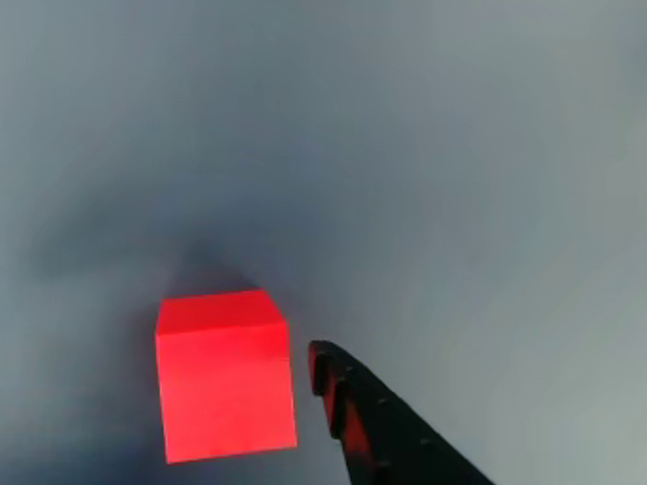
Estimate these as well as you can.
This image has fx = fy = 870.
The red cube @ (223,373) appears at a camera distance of 0.15m.
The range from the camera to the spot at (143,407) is 0.20m.
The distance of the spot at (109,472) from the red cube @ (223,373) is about 0.07m.
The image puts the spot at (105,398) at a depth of 0.20m.
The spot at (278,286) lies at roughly 0.20m from the camera.
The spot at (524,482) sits 0.22m from the camera.
